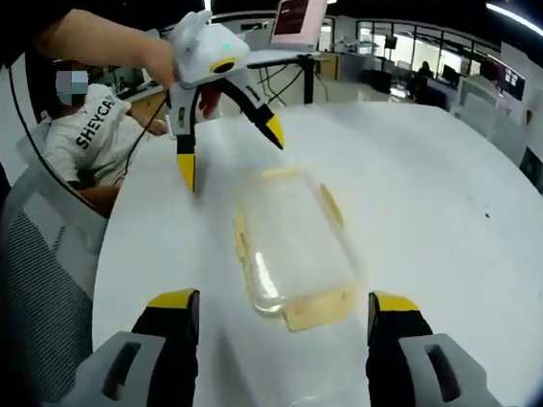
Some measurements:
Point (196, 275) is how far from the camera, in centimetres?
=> 18.4cm or so.
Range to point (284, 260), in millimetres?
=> The camera is 191mm from point (284, 260).
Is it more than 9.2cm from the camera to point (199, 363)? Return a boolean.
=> true
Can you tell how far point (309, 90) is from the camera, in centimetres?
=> It's roughly 66.9cm from the lens.
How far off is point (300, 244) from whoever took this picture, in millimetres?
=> The depth is 202mm.
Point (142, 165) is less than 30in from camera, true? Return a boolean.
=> true
